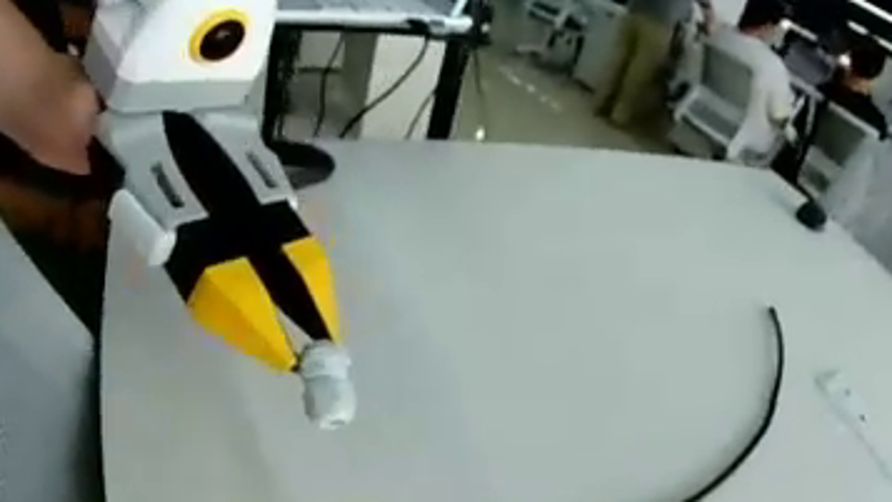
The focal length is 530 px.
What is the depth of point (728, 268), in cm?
52.6
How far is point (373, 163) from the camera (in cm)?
52.9
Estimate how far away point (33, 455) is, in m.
0.207
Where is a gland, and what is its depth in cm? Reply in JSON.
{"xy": [323, 388], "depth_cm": 19.6}
